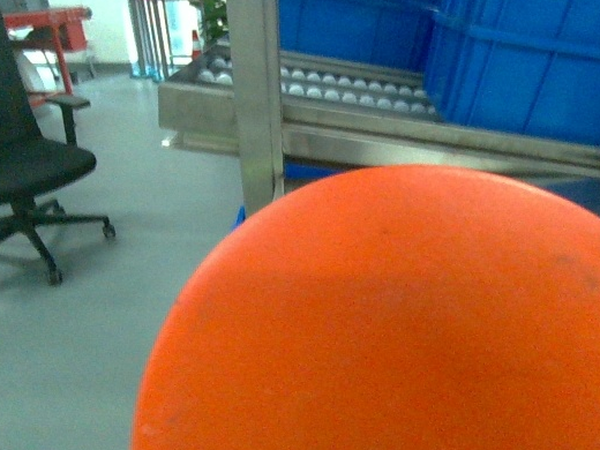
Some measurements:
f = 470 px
Which is closer to where the photo was taken from, the surface at 399,49 or the surface at 372,353?
The surface at 372,353
Is the surface at 267,241 in front of the surface at 268,200, as seen from the camera?
Yes
What's the range from the camera to the surface at 591,6?
67.9 centimetres
